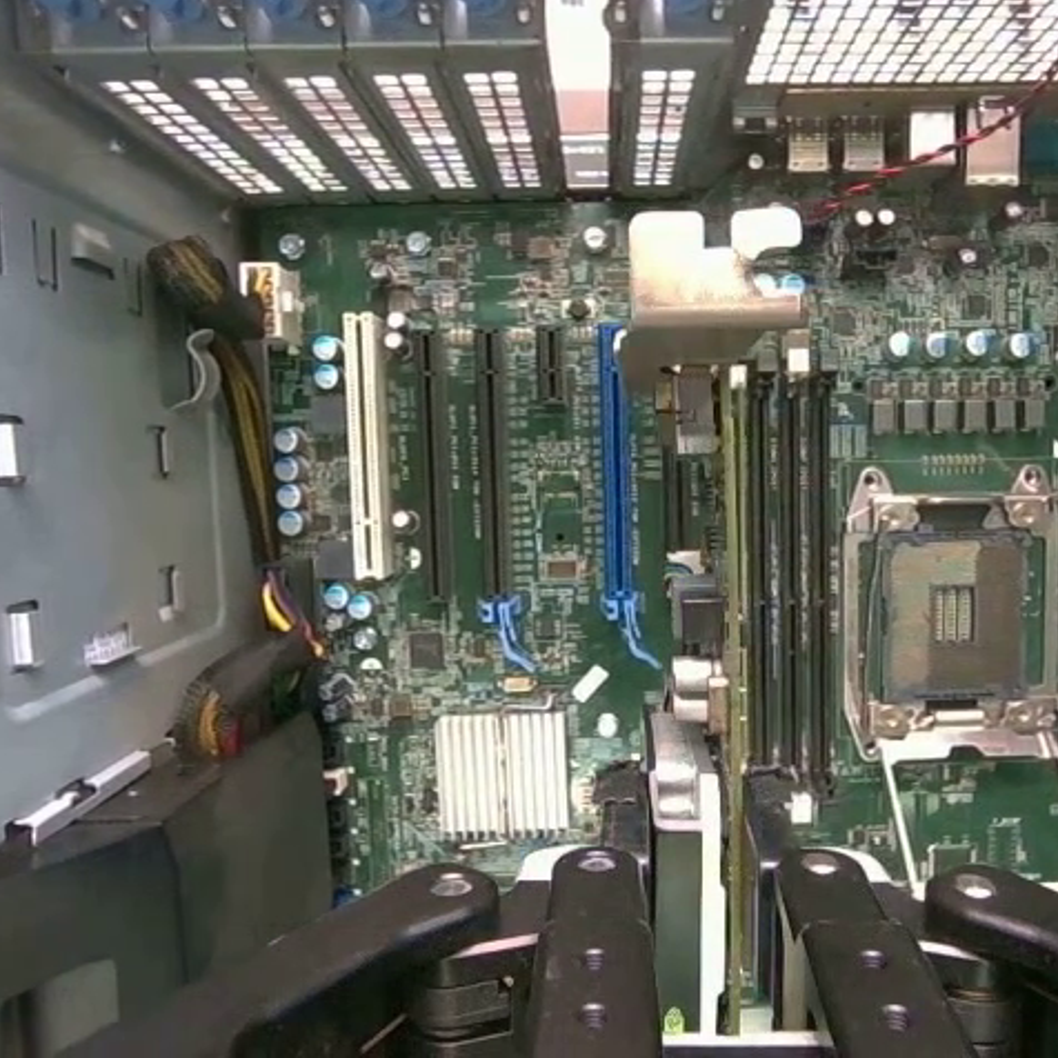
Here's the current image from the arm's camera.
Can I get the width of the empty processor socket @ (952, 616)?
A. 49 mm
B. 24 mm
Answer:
A. 49 mm
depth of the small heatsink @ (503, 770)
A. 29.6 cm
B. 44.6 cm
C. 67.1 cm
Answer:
A. 29.6 cm
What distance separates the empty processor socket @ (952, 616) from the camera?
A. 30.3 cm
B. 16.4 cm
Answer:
A. 30.3 cm
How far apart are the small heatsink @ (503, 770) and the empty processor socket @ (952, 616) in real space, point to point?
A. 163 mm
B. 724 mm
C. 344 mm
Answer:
A. 163 mm
